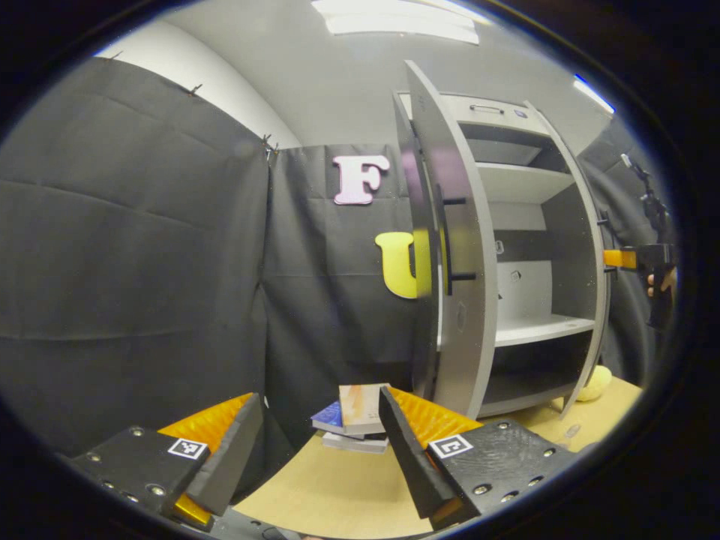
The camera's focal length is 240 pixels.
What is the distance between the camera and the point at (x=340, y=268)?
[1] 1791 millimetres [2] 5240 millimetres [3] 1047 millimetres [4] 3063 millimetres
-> [3]
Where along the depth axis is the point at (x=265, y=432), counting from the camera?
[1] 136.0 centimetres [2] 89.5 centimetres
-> [2]
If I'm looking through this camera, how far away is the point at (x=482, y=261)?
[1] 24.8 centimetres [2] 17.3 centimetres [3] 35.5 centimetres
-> [1]
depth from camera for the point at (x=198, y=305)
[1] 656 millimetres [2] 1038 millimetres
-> [1]
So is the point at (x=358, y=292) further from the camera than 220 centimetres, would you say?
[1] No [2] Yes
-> [1]
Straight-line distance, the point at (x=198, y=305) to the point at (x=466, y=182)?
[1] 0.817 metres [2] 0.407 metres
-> [1]
